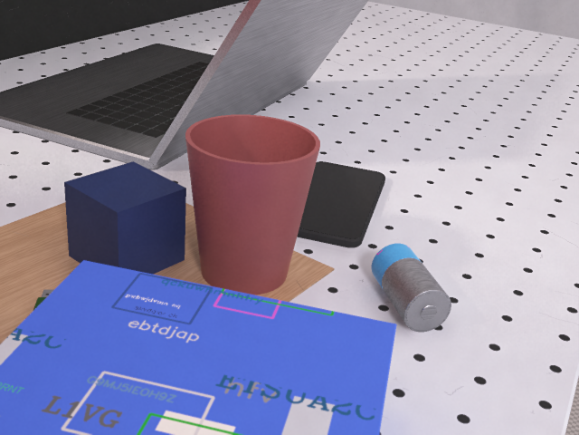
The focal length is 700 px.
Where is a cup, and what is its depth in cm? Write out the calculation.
Location: (249, 197)
Endpoints: (192, 191), (302, 214)
Size in the image = √((302 - 192)² + (214 - 191)²) = 112 px
Actual size ≈ 7.4 cm
Depth = focal length · actual size / size in the image = 700 · 7.4 / 112 = 46.2 cm
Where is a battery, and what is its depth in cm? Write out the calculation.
Location: (411, 287)
Endpoints: (380, 251), (439, 325)
Size in the image = √((439 - 380)² + (325 - 251)²) = 95 px
Actual size ≈ 6.7 cm
Depth = focal length · actual size / size in the image = 700 · 6.7 / 95 = 49.4 cm
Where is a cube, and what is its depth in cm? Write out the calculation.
Location: (126, 218)
Endpoints: (66, 217), (185, 217)
Size in the image = 185 - 66 = 119 px
Actual size ≈ 8.2 cm
Depth = focal length · actual size / size in the image = 700 · 8.2 / 119 = 48.2 cm
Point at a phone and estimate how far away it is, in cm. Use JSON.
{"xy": [340, 204], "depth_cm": 60.6}
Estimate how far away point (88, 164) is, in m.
0.652
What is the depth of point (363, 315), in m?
0.475
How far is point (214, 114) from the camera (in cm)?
68.2
